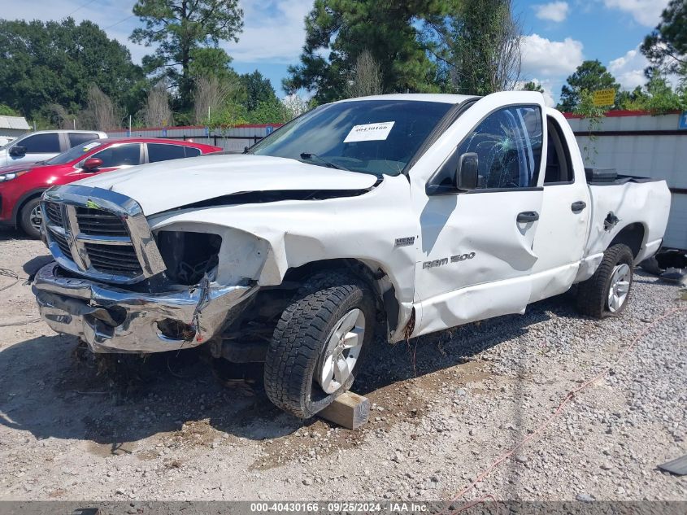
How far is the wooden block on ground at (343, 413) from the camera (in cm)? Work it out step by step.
Edge pixels: (326, 406), (366, 422)
Physical size: about 27.0 cm
Size in pixels = sqrt((366 - 326)^2 + (422 - 406)^2) = 43 px
Focal length: about 580 px
Depth = focal length * physical size / size in pixels = 580 * 27.0 / 43 = 364.2 cm
